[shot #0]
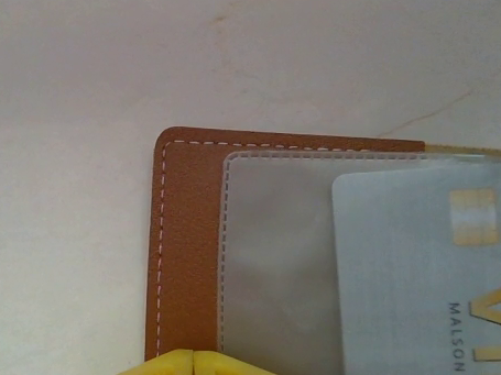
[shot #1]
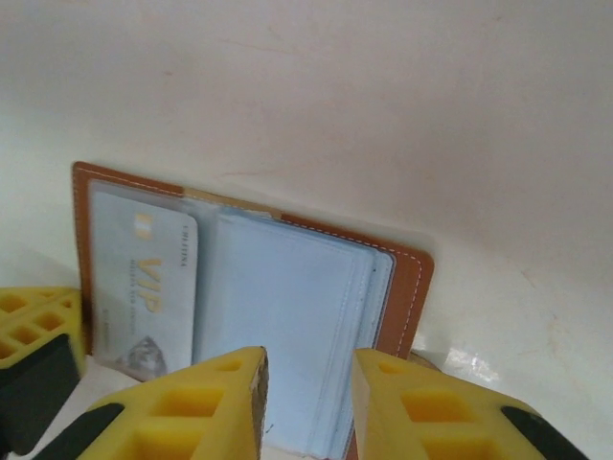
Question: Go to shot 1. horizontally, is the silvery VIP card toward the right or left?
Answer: Left.

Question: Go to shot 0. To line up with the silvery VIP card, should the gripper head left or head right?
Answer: Right.

